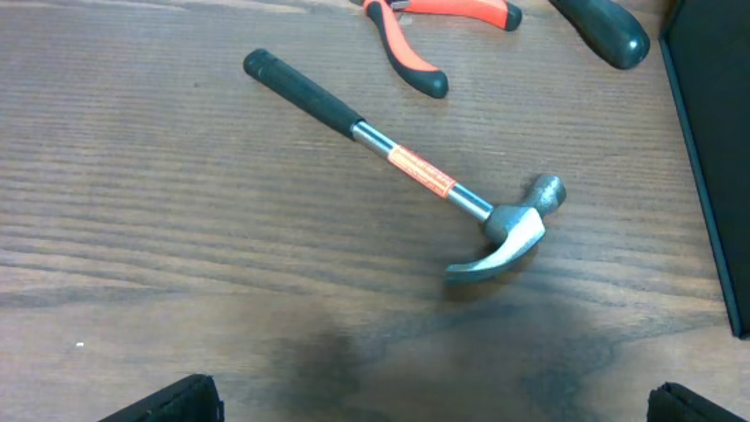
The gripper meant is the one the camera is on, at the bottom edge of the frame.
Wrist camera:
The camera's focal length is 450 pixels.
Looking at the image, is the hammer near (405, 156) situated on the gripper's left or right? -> left
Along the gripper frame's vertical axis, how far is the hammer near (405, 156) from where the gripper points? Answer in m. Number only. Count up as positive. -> 0.019
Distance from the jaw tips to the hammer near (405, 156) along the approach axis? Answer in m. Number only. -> 0.133
